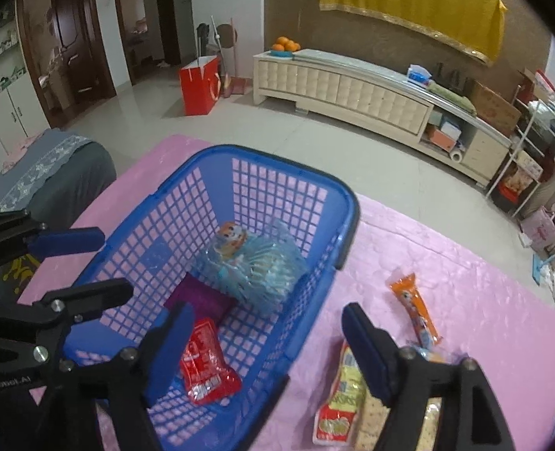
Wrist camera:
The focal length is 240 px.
Input: 40 centimetres — is the spot at pixel (270, 341) closer than that to the camera? Answer yes or no.
Output: Yes.
Input: For this image, determine the depth of the spot at pixel (66, 219). [centimetres]
Output: 47.6 centimetres.
Input: What depth would a depth sensor at the camera report for the spot at pixel (85, 208) in centimetres?
Output: 53.6 centimetres.
